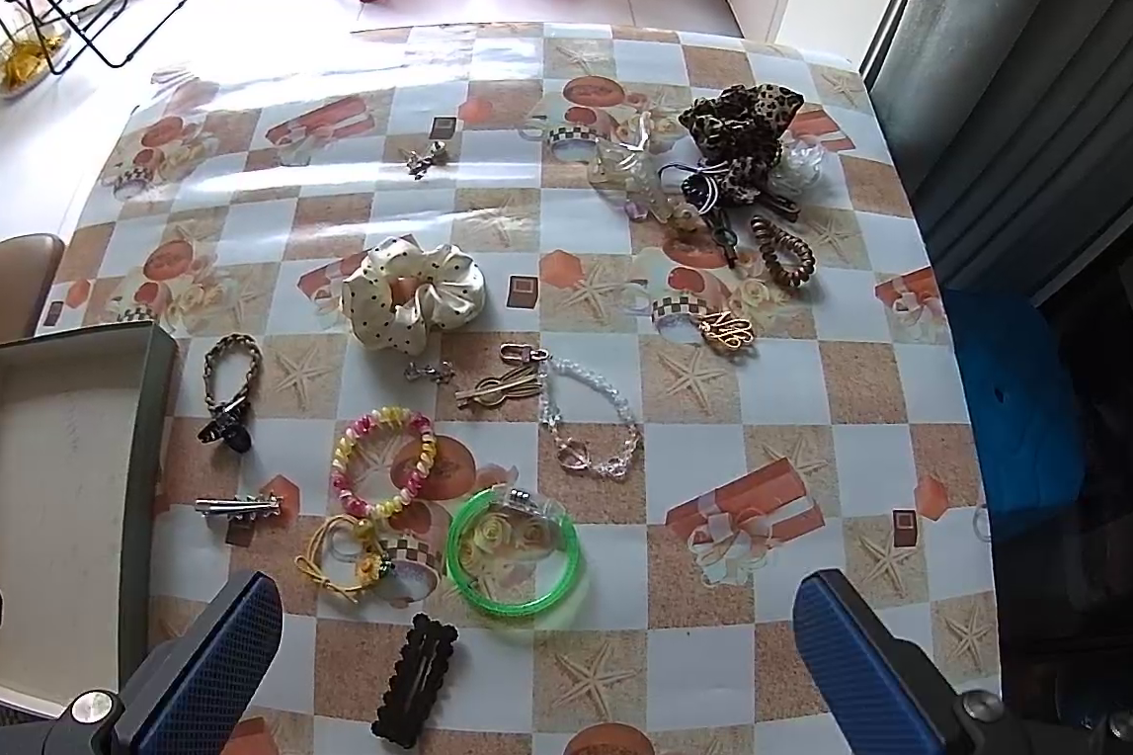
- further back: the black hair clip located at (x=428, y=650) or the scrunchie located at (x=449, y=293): The scrunchie.
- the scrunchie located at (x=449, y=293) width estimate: 68 mm.
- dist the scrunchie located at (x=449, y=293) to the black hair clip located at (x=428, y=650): 226 mm.
